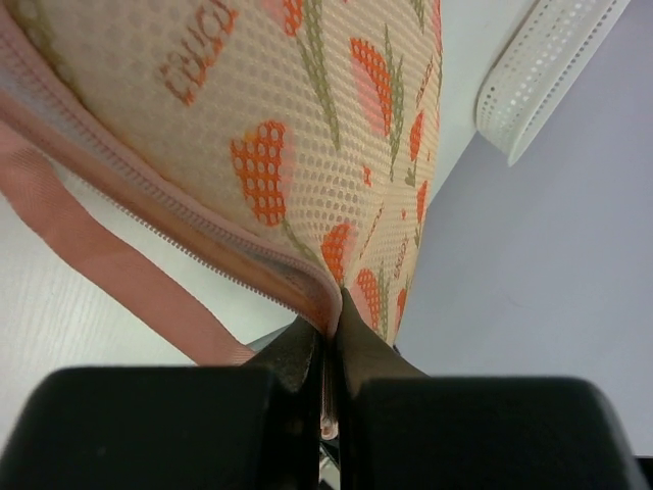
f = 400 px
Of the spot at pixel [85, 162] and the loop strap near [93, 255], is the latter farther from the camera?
yes
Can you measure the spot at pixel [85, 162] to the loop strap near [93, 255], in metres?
around 0.130 m
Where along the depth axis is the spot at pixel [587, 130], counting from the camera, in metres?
around 0.716 m
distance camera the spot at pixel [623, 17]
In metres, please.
around 0.683 m
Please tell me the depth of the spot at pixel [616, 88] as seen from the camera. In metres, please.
around 0.693 m
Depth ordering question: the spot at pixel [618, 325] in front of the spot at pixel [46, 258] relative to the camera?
no
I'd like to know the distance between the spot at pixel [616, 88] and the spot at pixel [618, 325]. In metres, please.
around 0.420 m
